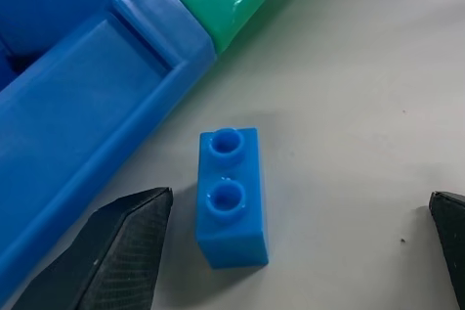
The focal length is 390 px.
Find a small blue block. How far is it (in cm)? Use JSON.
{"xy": [231, 226], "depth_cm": 8.5}
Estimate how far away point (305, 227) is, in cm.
10.2
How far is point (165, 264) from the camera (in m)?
0.100
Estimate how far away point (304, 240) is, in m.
0.101
